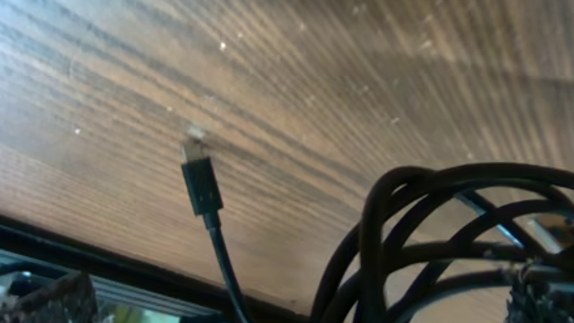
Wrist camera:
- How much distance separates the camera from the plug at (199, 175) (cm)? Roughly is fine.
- 18 centimetres
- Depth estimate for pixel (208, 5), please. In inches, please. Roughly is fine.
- 5 inches
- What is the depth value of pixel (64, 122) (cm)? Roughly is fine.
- 17 centimetres
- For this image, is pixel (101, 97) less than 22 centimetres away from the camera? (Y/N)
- Y
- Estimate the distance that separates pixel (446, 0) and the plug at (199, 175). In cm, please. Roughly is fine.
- 12 centimetres
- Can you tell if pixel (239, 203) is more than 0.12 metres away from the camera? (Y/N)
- Y
